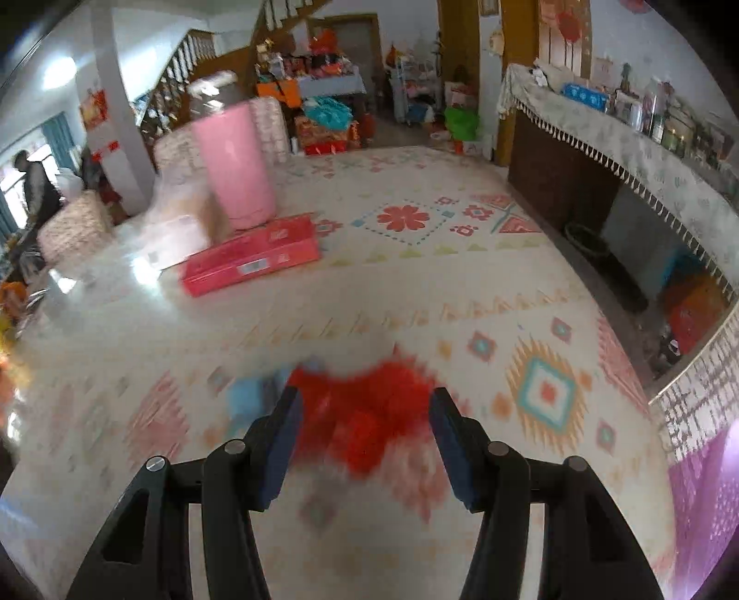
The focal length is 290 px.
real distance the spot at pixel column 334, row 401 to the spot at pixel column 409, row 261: 145 mm
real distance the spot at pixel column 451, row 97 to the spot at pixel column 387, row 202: 3387 mm
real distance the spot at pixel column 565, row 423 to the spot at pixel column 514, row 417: 39 mm
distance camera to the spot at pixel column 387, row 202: 307 mm
